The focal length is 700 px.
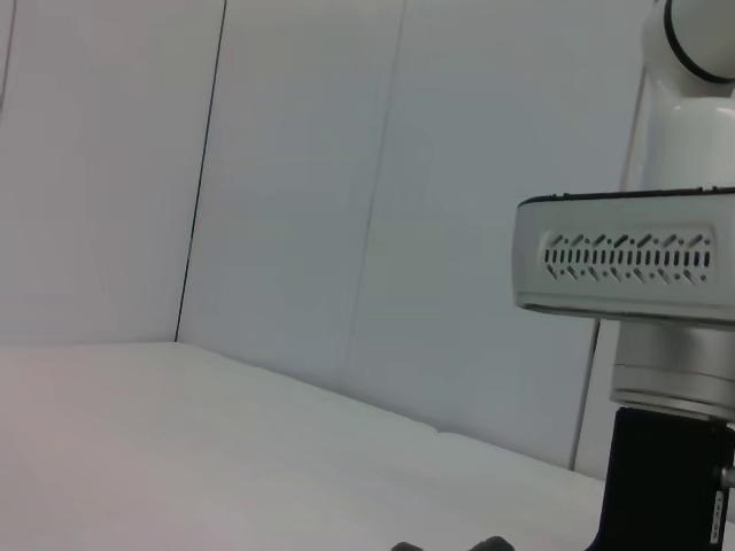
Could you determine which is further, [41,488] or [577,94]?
[577,94]

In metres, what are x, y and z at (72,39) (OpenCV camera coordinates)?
(-0.409, -0.342, 1.007)

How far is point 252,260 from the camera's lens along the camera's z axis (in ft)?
3.82

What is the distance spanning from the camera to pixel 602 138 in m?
0.86

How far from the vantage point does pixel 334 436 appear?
2.754ft

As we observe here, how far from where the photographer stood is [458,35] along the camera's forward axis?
97.5 cm

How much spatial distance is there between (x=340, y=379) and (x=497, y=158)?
403 mm

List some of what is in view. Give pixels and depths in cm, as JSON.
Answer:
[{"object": "pale wall", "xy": [286, 172], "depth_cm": 112.7}]

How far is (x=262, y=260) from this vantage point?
1152mm

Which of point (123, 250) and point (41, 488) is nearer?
point (41, 488)

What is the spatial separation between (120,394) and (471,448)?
1.458 ft

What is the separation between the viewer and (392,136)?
102.5 cm

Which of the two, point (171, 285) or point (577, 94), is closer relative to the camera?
point (577, 94)

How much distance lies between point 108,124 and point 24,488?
0.66 metres

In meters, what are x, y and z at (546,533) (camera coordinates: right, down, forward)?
(0.171, 0.234, 0.649)

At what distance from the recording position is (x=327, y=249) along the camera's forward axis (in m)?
1.08

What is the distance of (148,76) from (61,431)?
622mm

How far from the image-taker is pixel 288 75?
1.13 m
